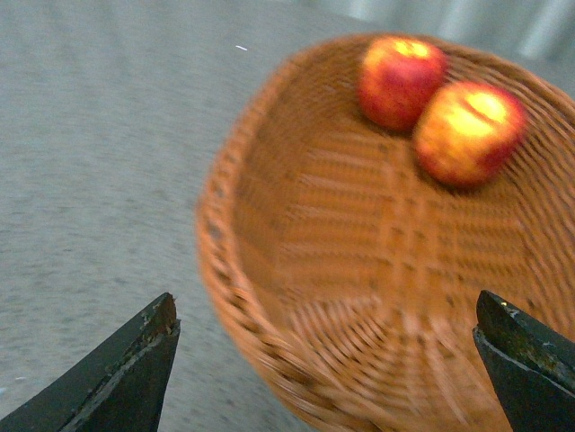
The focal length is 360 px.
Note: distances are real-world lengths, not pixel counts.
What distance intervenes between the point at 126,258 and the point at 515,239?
273 millimetres

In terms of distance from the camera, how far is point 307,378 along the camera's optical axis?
0.12 m

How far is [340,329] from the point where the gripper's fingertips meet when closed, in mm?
113

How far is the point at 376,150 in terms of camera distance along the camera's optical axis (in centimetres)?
31.5

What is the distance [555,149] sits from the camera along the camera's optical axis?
10.39 inches

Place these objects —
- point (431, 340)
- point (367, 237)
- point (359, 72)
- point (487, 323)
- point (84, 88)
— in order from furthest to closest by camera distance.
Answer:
point (84, 88), point (359, 72), point (367, 237), point (431, 340), point (487, 323)

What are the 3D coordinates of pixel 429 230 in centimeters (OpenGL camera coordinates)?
(10.3, -0.7, -26.0)

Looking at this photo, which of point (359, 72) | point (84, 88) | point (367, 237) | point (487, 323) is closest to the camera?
point (487, 323)

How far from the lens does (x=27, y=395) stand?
0.18 m

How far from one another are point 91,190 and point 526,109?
0.36m

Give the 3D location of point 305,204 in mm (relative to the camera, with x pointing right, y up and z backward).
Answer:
(14, 13, -268)

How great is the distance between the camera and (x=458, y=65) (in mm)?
312

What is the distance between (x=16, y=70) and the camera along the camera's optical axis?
39.2 centimetres

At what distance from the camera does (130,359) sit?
7.4 centimetres

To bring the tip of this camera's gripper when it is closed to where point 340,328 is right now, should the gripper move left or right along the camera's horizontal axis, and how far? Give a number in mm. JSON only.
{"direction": "right", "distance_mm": 22}

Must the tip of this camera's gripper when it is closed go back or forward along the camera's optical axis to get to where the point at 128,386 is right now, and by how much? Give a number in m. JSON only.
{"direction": "back", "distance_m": 0.028}

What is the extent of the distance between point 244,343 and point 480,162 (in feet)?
0.68

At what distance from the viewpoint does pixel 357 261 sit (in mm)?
239

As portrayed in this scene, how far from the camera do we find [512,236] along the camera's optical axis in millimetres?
260

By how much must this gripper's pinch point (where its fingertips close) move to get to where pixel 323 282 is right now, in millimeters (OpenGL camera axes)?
(14, -17, -125)

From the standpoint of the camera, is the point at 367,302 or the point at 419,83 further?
the point at 419,83

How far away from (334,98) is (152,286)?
224 mm

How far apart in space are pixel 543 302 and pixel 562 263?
0.095 ft

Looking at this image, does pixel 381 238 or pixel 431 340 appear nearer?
pixel 431 340

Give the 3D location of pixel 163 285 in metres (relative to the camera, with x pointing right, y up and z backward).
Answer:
(-0.077, -0.040, -0.224)

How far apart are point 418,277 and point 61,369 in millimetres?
213

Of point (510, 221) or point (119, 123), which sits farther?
point (119, 123)
